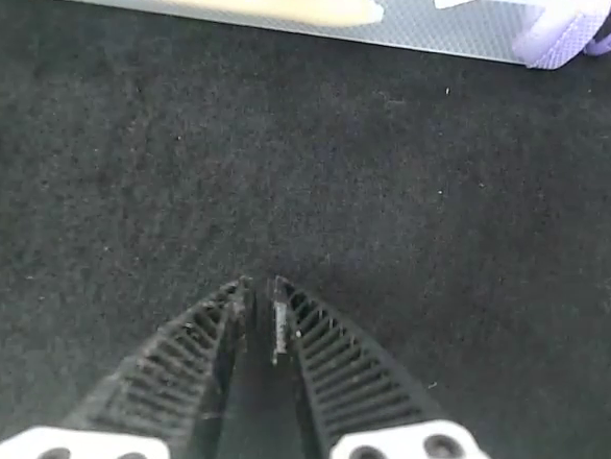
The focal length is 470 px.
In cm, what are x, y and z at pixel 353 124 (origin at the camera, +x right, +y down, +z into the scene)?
(1.8, -4.0, 17.9)

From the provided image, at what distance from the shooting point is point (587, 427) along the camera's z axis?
172 mm

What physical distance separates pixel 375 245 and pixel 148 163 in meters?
0.087

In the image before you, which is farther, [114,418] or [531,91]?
[531,91]

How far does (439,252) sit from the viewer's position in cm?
17.5

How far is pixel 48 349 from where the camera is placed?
15.3cm

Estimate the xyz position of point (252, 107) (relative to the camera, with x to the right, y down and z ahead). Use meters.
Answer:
(-0.020, -0.045, 0.175)

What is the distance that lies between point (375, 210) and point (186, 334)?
0.089m

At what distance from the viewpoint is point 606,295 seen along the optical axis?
0.591ft

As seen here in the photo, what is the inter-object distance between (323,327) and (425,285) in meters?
0.068

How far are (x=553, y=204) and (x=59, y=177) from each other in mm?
182

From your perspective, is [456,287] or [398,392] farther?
[456,287]

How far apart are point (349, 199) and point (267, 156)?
3.4cm

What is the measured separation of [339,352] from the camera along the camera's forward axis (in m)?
0.108

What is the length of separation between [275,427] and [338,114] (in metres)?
0.114

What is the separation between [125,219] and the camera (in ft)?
0.534

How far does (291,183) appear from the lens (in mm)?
173

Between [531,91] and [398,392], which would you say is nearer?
[398,392]

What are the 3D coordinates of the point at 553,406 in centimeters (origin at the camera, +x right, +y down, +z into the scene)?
(9.1, 6.5, 17.2)

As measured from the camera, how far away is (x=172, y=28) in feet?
0.572

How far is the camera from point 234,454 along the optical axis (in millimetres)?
155
